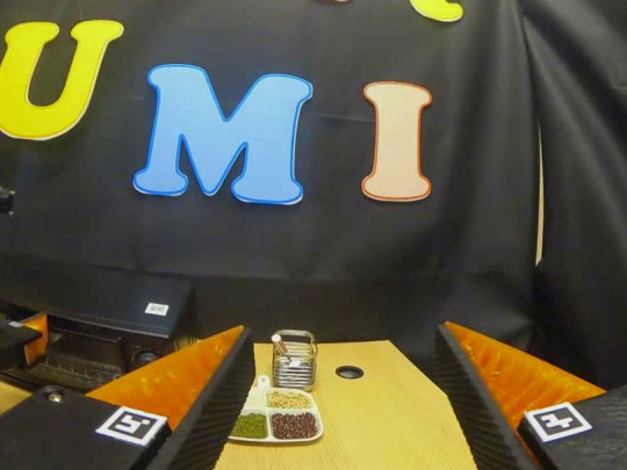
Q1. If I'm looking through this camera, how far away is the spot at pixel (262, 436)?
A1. roughly 17.6 in

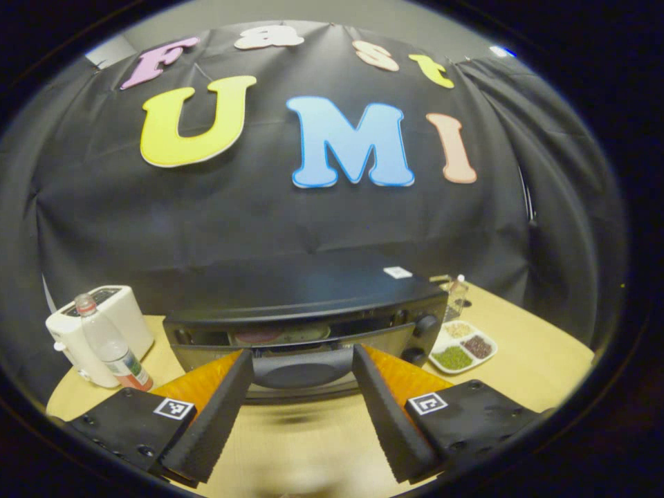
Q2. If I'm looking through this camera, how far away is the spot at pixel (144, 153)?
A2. roughly 15.8 in

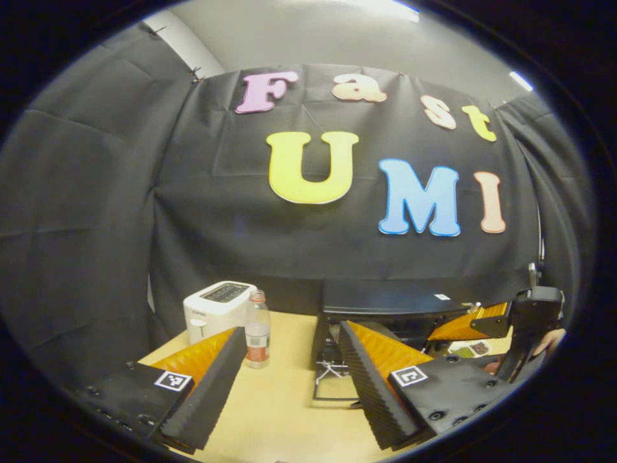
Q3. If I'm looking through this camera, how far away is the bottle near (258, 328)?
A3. roughly 15.6 in

